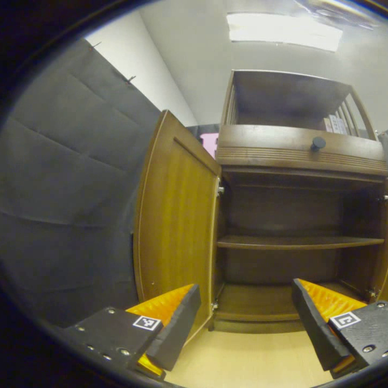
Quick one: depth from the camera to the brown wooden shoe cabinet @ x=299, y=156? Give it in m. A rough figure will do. Maybe 0.28 metres.
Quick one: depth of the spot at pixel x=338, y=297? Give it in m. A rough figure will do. Maybe 0.06 metres.
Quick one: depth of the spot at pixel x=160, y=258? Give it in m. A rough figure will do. Maybe 0.16 metres.
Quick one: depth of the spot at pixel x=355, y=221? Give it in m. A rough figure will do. Maybe 0.32 metres.
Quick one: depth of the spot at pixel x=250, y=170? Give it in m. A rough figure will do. Maybe 0.31 metres.
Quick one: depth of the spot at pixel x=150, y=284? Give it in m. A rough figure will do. Maybe 0.14 metres.
